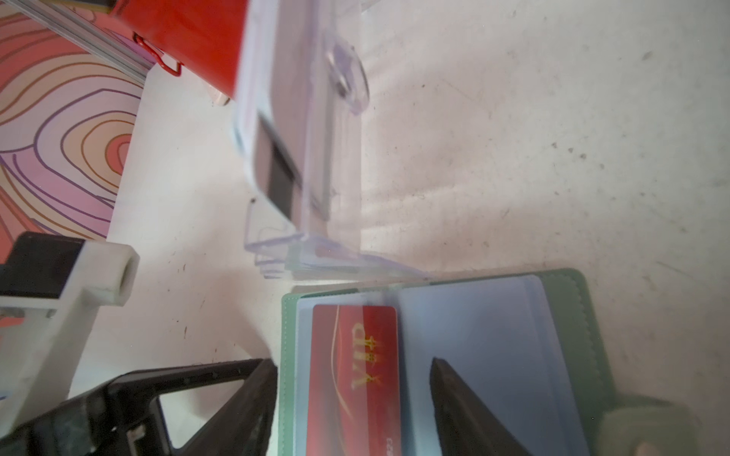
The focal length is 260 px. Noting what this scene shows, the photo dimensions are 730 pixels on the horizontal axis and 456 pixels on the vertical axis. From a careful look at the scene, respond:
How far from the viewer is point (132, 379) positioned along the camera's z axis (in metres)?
0.136

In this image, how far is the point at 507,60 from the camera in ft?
0.433

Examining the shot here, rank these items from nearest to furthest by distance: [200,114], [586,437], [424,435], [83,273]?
[586,437]
[424,435]
[83,273]
[200,114]

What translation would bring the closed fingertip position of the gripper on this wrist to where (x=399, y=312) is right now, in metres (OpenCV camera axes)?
(0.027, -0.008, 0.041)

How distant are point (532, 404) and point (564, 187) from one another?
8.3cm

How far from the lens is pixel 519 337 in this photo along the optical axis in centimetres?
10.5

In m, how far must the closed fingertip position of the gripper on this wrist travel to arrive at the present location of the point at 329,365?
0.043

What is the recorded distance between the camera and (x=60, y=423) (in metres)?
0.105

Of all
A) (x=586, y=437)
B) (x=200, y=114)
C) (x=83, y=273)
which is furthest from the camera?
(x=200, y=114)

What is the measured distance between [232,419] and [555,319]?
0.117 meters

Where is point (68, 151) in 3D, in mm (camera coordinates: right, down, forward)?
(-517, -132, 468)

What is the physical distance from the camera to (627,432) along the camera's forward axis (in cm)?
8.4

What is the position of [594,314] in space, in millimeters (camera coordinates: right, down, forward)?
(91, 30, 94)

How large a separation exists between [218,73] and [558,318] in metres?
0.268

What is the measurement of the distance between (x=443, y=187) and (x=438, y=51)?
0.084 metres

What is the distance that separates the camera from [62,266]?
0.136 meters

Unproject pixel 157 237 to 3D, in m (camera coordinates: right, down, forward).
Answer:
(-0.249, 0.011, 0.330)

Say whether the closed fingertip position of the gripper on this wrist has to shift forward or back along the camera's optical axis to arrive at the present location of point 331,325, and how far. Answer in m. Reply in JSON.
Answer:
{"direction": "forward", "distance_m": 0.044}

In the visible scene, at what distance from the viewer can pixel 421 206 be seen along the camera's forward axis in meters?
0.140

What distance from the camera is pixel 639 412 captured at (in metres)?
0.084

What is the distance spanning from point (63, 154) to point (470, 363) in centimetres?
69.6

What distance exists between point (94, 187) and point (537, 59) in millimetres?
689

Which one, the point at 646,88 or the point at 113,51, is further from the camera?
the point at 113,51

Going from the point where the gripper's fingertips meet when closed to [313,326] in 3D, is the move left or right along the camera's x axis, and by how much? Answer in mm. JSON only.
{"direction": "left", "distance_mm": 20}

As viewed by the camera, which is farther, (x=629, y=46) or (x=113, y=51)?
(x=113, y=51)

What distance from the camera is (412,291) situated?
0.134 m
